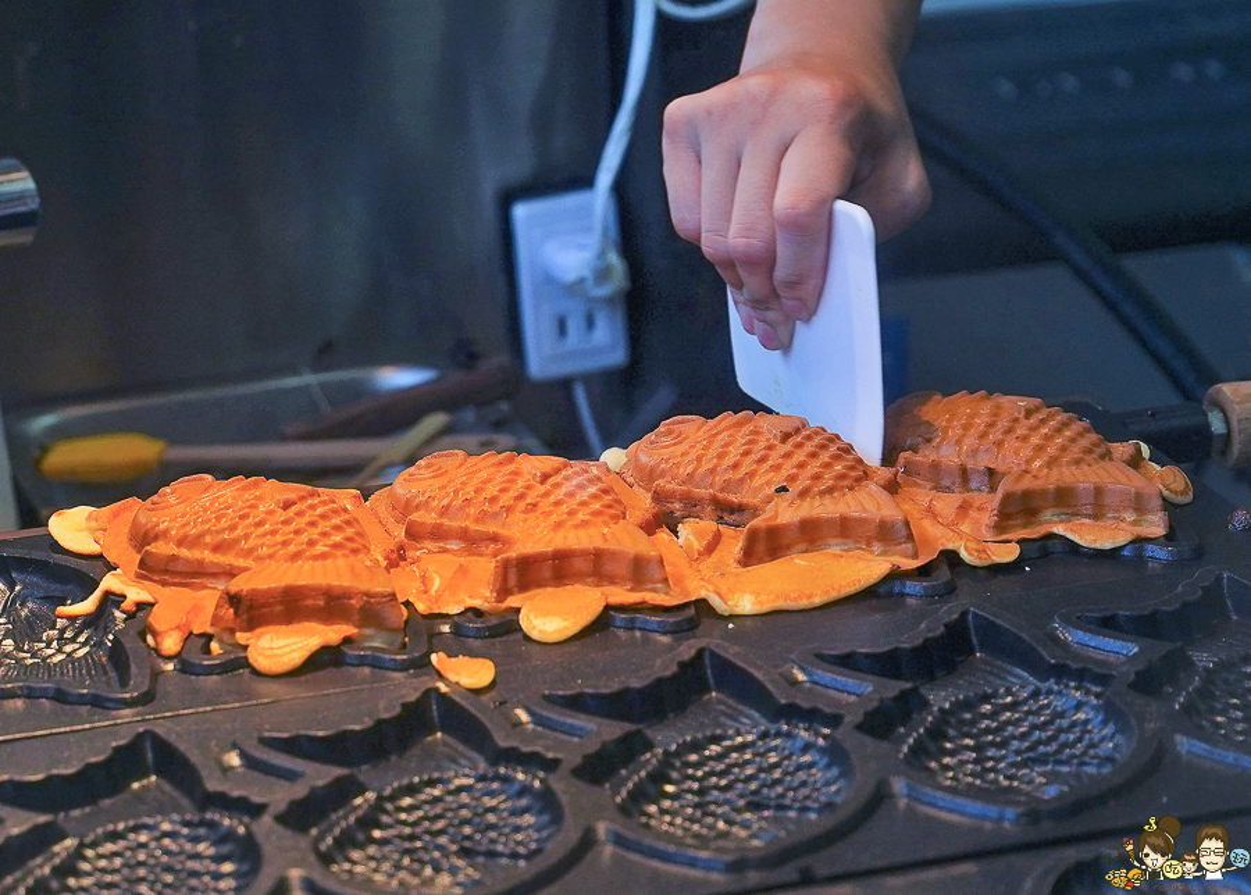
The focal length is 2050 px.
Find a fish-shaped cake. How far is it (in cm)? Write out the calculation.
Location: (250, 567)
Opposite edges: (86, 528), (392, 587)
Size in the image = √((392 − 86)² + (587 − 528)²) = 312 px
Actual size ≈ 11.8 cm
Depth = focal length × actual size / size in the image = 2050 × 11.8 / 312 = 77.5 cm
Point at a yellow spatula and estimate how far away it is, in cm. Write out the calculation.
Location: (239, 456)
Opposite edges: (36, 464), (448, 423)
Size in the image = √((448 − 36)² + (464 − 423)²) = 414 px
Actual size ≈ 22.1 cm
Depth = focal length × actual size / size in the image = 2050 × 22.1 / 414 = 109.4 cm
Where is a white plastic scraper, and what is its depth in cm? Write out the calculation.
Location: (827, 345)
Opposite edges: (813, 423), (855, 206)
Size in the image = √((855 − 813)² + (423 − 206)²) = 221 px
Actual size ≈ 9.1 cm
Depth = focal length × actual size / size in the image = 2050 × 9.1 / 221 = 84.4 cm
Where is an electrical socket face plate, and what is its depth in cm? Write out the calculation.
Location: (552, 302)
Opposite edges: (545, 196), (578, 375)
Size in the image = √((578 − 545)² + (375 − 196)²) = 182 px
Actual size ≈ 11.2 cm
Depth = focal length × actual size / size in the image = 2050 × 11.2 / 182 = 126.2 cm
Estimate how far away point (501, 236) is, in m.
1.246
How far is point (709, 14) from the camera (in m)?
1.162
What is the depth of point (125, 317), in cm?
116.4
